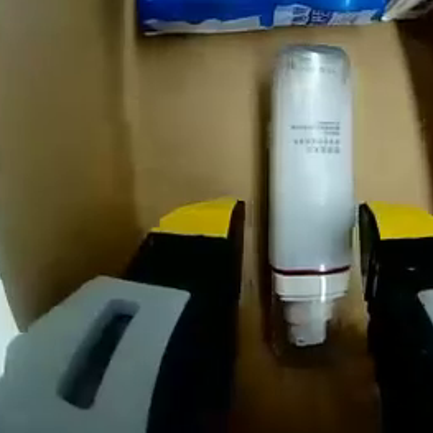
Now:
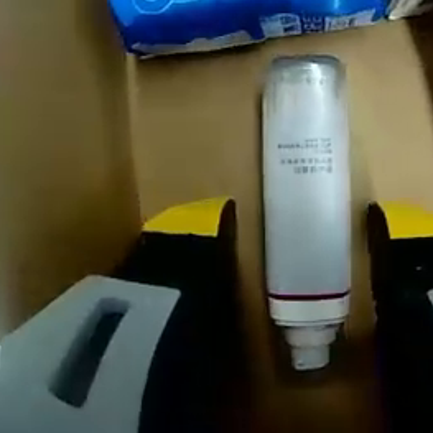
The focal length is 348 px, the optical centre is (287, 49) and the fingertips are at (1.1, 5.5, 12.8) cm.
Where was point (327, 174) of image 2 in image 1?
[334, 154]
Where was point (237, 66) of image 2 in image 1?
[240, 50]
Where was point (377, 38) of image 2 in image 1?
[371, 37]
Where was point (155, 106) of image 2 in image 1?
[158, 83]
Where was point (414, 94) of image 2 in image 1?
[400, 91]
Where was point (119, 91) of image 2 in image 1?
[122, 65]
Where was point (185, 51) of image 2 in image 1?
[193, 31]
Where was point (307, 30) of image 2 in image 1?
[312, 22]
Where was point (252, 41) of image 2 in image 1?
[260, 28]
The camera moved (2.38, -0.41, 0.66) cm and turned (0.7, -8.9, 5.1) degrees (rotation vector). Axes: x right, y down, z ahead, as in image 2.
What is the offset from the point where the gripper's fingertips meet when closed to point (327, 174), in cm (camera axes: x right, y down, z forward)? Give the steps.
Match in image 1: (334, 154)
Lens distortion: small
With the camera's turn undone = (334, 154) rotated by (-0.7, 8.9, -5.1) degrees = (401, 155)
Disparity in x = 401 - 327 = 74 px
Pixels from centre = 401 - 287 = 114 px
Depth = (focal length · move right - pixels from centre · move ahead) / disparity = (348 · 2.38 - 114 · 0.66) / 74 = (828.24 - 75.24) / 74 = 753 / 74 = 10.2 cm
Right of the camera = (x - centre x) · depth / focal length = (327 - 287) · 10.2 / 348 = 1.2 cm
Down from the camera = (y - centre y) · depth / focal length = (174 - 49) · 10.2 / 348 = 3.7 cm
Offset = (right, down, depth) - fingertips = (1.2, 3.7, 10.2) - (1.1, 5.5, 12.8) = (0.1, -1.8, -2.6) cm
Between the fingers? maybe
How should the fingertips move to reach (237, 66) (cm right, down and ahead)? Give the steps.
Match in image 1: (240, 50)
Lens distortion: small
With the camera's turn undone = (240, 50) rotated by (-0.7, 8.9, -5.1) degrees = (295, 56)
Disparity in x = 295 - 237 = 58 px
Pixels from centre = 295 - 287 = 8 px
Depth = (focal length · move right - pixels from centre · move ahead) / disparity = (348 · 2.38 - 8 · 0.66) / 58 = (828.24 - 5.28) / 58 = 822.96 / 58 = 14.2 cm
Right of the camera = (x - centre x) · depth / focal length = (237 - 287) · 14.2 / 348 = -2.0 cm
Down from the camera = (y - centre y) · depth / focal length = (66 - 49) · 14.2 / 348 = 0.7 cm
Offset = (right, down, depth) - fingertips = (-2.0, 0.7, 14.2) - (1.1, 5.5, 12.8) = (-3.1, -4.8, 1.4) cm
Between the fingers? no
